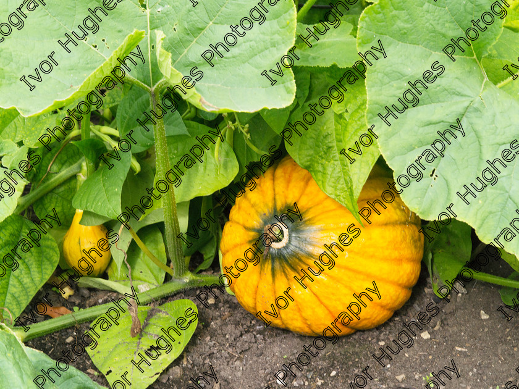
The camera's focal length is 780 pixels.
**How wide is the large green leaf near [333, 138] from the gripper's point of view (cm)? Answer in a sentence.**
The estimated width of the large green leaf near [333, 138] is 11 centimetres.

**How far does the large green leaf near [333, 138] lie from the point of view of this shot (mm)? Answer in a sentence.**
From the lens, the large green leaf near [333, 138] is about 983 millimetres away.

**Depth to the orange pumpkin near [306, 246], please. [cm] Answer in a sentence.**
The orange pumpkin near [306, 246] appears at a camera distance of 106 centimetres.

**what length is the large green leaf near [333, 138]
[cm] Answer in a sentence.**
Measured end to end, the large green leaf near [333, 138] is approximately 18 centimetres.

